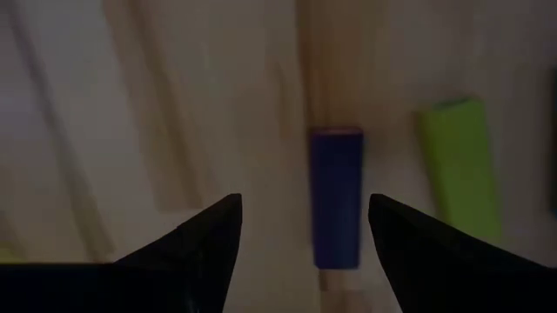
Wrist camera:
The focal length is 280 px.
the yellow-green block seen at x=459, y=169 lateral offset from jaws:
Right 7.2 cm.
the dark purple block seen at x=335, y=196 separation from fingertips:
3.9 cm.
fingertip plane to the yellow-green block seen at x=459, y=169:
2.2 cm.
